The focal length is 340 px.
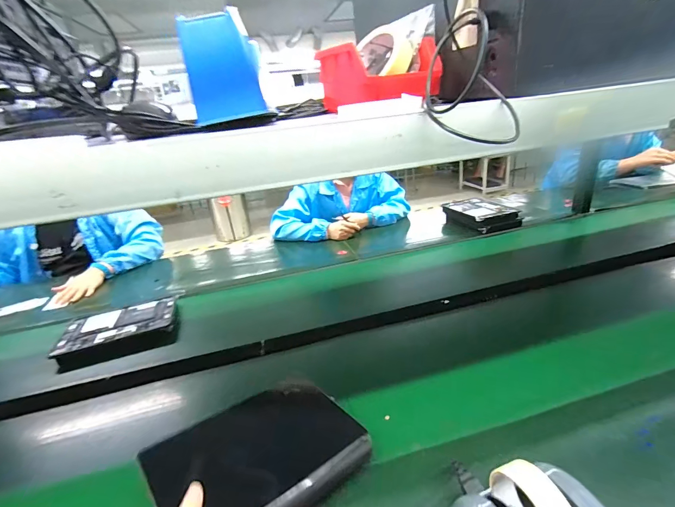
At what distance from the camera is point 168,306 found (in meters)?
0.898

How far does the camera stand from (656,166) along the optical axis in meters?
1.506

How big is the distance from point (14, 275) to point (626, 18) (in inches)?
71.91

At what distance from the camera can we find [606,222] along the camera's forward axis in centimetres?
121.6

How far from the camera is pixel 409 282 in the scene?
1.104 m

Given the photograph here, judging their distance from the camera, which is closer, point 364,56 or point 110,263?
point 364,56

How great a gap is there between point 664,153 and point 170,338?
80.85 inches

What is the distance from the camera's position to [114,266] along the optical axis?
1.178m

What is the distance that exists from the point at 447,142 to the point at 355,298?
0.762m

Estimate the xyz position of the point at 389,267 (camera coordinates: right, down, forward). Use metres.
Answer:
(0.166, 0.044, 1.079)

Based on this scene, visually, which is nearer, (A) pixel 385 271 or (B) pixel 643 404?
(B) pixel 643 404

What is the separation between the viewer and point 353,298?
1035 mm

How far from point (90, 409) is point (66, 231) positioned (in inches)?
36.42

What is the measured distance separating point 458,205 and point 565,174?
712 millimetres

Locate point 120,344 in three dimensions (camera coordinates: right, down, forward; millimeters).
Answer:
(-512, 215, 804)

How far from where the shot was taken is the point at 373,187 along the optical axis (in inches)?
56.50

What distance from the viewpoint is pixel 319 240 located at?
1295 millimetres

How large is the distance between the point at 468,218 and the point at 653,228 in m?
0.882

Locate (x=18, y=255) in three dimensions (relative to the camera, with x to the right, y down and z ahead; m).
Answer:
(-1.202, 0.009, 1.279)

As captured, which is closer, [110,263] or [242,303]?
[242,303]

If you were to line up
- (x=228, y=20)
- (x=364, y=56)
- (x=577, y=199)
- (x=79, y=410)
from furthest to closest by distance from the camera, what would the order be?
(x=577, y=199) → (x=79, y=410) → (x=364, y=56) → (x=228, y=20)

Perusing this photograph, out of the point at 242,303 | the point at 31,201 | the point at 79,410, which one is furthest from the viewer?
the point at 242,303

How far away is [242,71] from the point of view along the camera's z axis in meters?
0.328
